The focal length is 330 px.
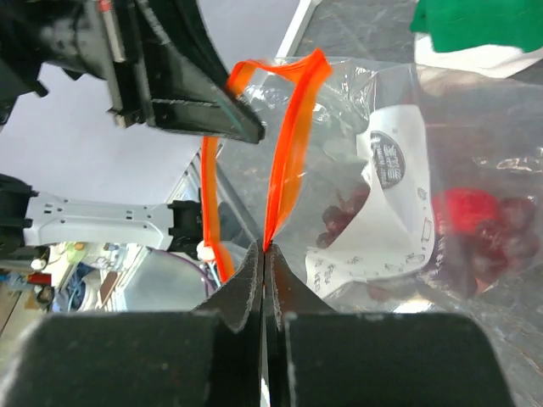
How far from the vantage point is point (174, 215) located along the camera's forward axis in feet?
1.77

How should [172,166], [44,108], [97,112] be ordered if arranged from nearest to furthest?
[44,108] → [97,112] → [172,166]

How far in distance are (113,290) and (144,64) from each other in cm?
95.4

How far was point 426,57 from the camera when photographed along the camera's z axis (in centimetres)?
42.9

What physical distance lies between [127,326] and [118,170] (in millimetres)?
839

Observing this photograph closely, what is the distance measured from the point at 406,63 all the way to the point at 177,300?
637 mm

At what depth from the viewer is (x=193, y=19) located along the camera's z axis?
221 millimetres

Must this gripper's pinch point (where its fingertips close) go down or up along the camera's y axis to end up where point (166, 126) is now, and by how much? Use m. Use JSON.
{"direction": "up", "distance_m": 0.079}

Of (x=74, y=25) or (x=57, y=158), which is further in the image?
(x=57, y=158)

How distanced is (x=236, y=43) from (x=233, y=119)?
0.57 meters

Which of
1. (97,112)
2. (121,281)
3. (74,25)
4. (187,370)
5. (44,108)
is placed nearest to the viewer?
(187,370)

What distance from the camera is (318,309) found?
0.08m

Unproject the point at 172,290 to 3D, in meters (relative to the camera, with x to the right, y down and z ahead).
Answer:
(-0.225, 0.199, 0.765)

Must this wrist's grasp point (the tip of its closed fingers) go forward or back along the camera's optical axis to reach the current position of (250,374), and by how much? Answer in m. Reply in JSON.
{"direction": "back", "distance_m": 0.090}

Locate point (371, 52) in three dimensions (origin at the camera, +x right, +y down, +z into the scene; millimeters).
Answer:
(163, -244, 530)

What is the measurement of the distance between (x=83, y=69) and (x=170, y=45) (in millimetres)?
91

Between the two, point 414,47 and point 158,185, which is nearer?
point 414,47

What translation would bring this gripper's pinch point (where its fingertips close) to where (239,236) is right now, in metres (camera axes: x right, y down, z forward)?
(-0.057, 0.041, 0.496)

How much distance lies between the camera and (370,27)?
546 mm

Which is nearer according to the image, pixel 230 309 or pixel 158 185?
pixel 230 309

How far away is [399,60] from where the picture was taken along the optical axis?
48.9 centimetres

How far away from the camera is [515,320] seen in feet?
1.04

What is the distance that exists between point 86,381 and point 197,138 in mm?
846

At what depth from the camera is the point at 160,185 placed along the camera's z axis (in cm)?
87.0

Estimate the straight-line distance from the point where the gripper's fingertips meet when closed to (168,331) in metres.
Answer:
0.12

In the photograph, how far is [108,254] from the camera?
3.019 ft

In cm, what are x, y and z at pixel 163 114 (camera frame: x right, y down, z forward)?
(-7.9, -6.7, 24.6)
